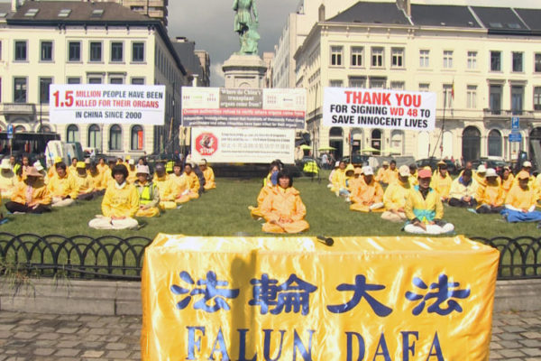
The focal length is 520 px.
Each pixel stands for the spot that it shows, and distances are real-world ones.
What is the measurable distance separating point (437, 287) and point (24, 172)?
12.6 meters

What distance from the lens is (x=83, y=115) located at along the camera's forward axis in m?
19.4

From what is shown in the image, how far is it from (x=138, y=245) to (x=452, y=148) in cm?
5165

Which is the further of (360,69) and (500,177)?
(360,69)

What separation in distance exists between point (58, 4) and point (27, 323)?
54.9 m

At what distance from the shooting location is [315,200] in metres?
16.3

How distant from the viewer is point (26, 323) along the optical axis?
5672 millimetres

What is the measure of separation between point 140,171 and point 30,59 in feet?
152

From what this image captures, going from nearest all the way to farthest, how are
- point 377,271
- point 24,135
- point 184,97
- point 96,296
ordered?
point 377,271, point 96,296, point 184,97, point 24,135

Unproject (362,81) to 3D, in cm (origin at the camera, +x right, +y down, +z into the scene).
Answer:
(958, -1024, 5359)

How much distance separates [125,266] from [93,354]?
132 centimetres

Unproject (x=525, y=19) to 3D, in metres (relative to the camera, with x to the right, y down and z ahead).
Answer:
(28.38, -17.93, 57.59)

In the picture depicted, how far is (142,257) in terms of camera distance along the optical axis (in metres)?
6.20

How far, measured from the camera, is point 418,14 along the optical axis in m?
56.3

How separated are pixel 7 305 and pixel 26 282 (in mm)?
353

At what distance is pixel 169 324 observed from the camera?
4.02m

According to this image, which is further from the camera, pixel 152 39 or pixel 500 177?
pixel 152 39

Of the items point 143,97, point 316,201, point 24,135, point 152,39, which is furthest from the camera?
point 152,39

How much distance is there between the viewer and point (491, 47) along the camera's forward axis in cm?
5509

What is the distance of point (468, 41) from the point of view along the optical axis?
179ft

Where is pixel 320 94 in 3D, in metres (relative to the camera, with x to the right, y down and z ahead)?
(5.26, -9.05, 54.34)

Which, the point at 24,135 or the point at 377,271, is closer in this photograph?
the point at 377,271

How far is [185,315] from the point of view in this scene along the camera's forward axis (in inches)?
159
